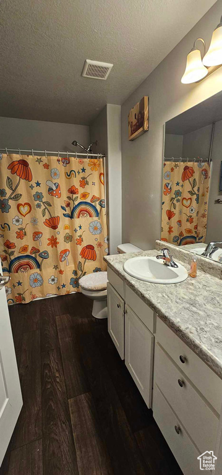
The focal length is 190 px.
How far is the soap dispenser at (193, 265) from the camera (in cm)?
113.9
